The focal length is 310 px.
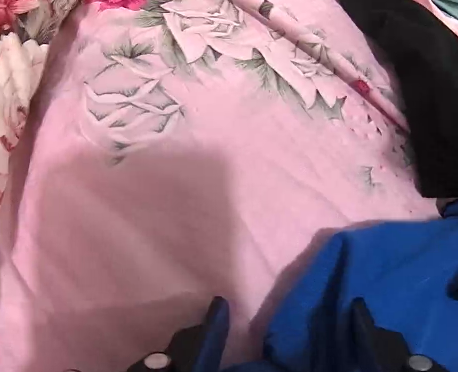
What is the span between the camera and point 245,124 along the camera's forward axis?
167 millimetres

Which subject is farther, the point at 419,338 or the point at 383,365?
the point at 419,338

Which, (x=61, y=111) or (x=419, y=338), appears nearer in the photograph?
(x=419, y=338)

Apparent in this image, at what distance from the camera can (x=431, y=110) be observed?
7.08 inches

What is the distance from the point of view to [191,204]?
0.139 m

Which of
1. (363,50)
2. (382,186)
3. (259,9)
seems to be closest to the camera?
(382,186)

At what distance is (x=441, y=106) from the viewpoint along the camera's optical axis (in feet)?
0.586

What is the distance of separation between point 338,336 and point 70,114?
0.553ft

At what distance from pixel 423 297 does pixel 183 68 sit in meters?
0.189

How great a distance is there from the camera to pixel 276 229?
0.142 meters

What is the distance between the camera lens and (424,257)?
5.42 inches

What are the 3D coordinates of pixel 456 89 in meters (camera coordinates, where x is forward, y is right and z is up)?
(0.184, 0.172, 0.084)

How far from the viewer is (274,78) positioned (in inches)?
7.45

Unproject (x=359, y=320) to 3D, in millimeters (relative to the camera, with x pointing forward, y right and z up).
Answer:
(94, 45, -47)

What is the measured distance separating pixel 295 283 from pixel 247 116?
9.5cm

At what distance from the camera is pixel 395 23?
0.211 metres

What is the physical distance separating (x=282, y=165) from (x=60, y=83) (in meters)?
0.139
